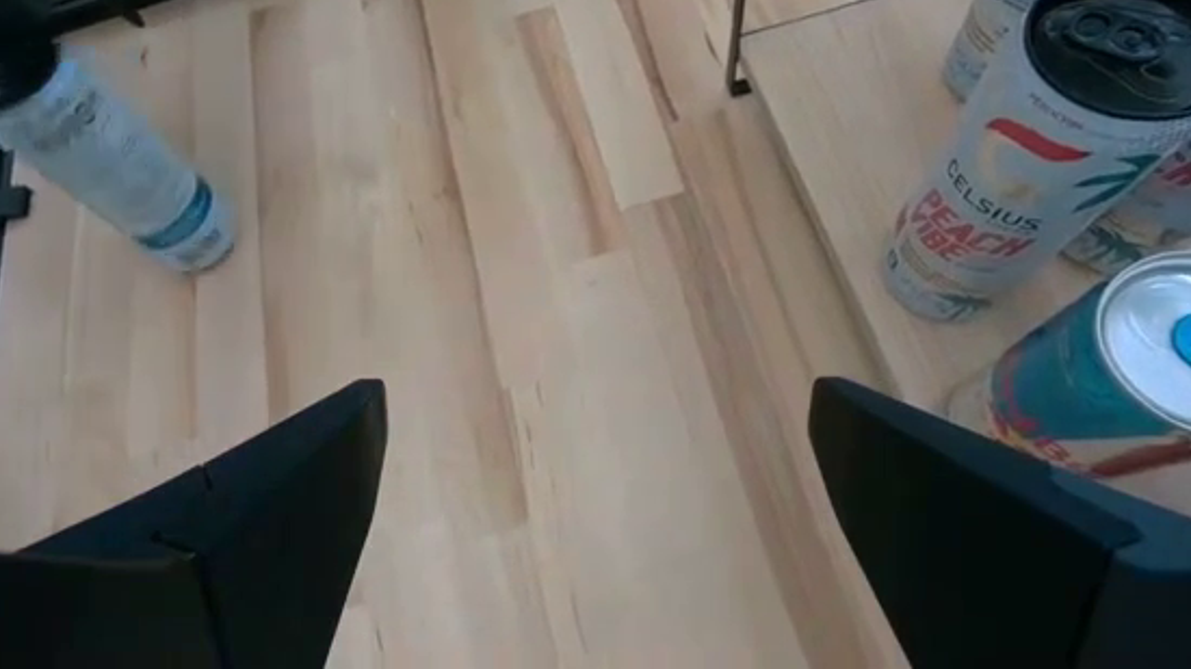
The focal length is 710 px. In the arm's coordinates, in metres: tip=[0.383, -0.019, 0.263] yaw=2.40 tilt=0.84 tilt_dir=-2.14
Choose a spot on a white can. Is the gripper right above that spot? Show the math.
White can: pixel (1077, 115)
Where the gripper would land: (663, 560)
Gap right in the image ≈ 0.127 m
Gap up in the image ≈ 0.096 m
Image right, in the arm's axes = (cos(yaw), sin(yaw)) = (cos(2.40), sin(2.40)) = (-0.737, 0.675)
Image up, in the arm's axes = (-sin(yaw), cos(yaw)) = (-0.675, -0.737)
Move = gap right × image right + gap up × image up = 0.127 × (-0.737, 0.675) + 0.096 × (-0.675, -0.737) = (-0.158, 0.015) m
Target = tip + move = (0.383, -0.019) + (-0.158, 0.015) = (0.225, -0.004) m
Length of the move = √((-0.158)² + 0.015²) = 0.159 m
Lined up (within 0.02 m)? 0.159 ≥ 0.02, so no
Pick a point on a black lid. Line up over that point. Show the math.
Black lid: pixel (1131, 27)
Where the gripper would land: (663, 560)
Gap right in the image ≈ 0.147 m
Gap up in the image ≈ 0.121 m
Image right, in the arm's axes = (cos(yaw), sin(yaw)) = (cos(2.40), sin(2.40)) = (-0.737, 0.675)
Image up, in the arm's axes = (-sin(yaw), cos(yaw)) = (-0.675, -0.737)
Move = gap right × image right + gap up × image up = 0.147 × (-0.737, 0.675) + 0.121 × (-0.675, -0.737) = (-0.190, 0.010) m
Target = tip + move = (0.383, -0.019) + (-0.190, 0.010) = (0.193, -0.009) m
Length of the move = √((-0.190)² + 0.010²) = 0.190 m
Lined up before the move (within 0.02 m)? 0.190 ≥ 0.02, so no
